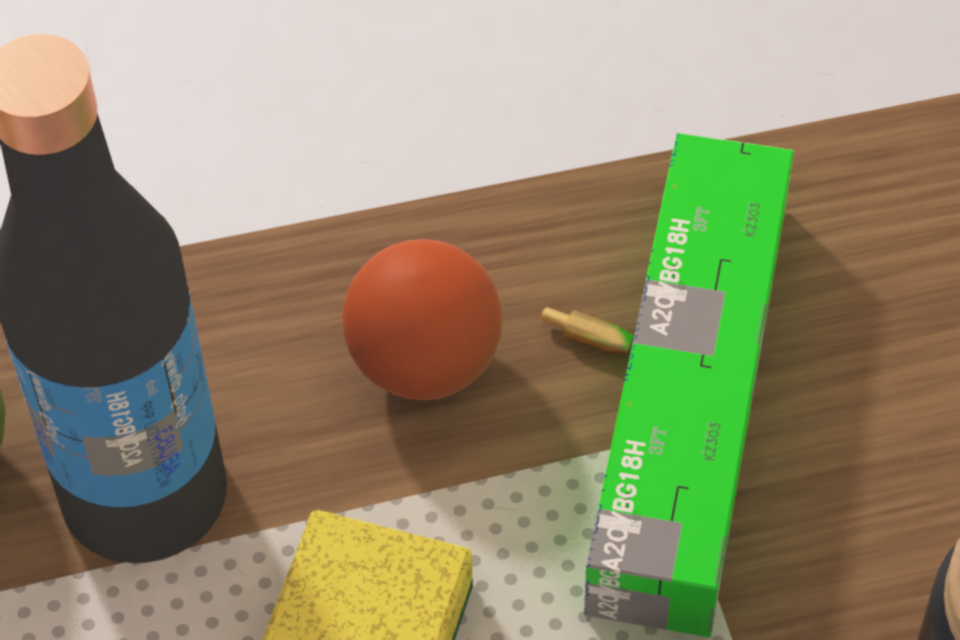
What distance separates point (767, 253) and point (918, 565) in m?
0.12

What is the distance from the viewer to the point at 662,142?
1.99 metres

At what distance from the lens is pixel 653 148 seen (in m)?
1.99

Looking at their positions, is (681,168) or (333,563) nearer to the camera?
(333,563)

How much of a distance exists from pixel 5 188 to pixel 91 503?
118.9 centimetres

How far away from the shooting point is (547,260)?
0.93 metres

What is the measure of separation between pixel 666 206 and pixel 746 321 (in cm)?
5.7

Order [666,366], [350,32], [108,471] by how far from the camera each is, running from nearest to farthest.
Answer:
[108,471]
[666,366]
[350,32]

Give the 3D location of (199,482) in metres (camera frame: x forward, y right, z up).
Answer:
(0.840, -0.096, -0.056)

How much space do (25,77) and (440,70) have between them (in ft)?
4.48

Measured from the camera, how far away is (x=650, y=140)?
1995 mm

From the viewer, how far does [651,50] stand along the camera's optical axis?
204.8 centimetres

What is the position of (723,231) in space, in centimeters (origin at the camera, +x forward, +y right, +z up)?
(89.1, 8.9, 3.2)

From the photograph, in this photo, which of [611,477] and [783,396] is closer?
[611,477]

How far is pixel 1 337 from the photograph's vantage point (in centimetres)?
91.6

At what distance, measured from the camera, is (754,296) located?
0.88 meters

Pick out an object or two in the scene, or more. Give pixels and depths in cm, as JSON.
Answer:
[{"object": "plug", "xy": [591, 331], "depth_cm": 90.0}, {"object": "ball", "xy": [422, 319], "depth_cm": 85.3}]

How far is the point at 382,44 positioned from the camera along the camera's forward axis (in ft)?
6.75
